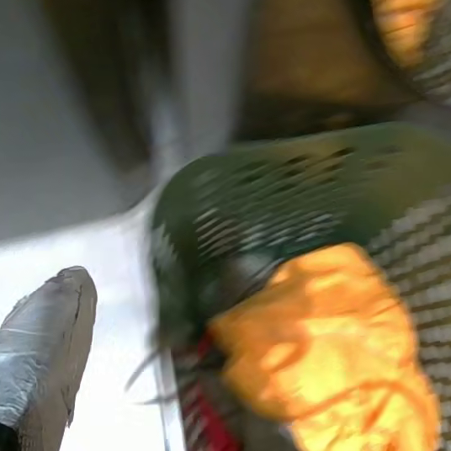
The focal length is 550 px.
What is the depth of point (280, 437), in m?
0.61
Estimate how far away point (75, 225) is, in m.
0.67
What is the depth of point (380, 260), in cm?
59.7
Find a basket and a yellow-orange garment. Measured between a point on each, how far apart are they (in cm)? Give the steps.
Basket: at (373, 185), depth ≈ 52.2 cm
Yellow-orange garment: at (316, 338), depth ≈ 52.5 cm
Gap in the image plane ≈ 15.6 cm
Depth gap = 52.5 - 52.2 = 0.3 cm
Distance = √(gap in the image plane² + depth gap²) = √(15.6² + 0.3²) = 15.6 cm
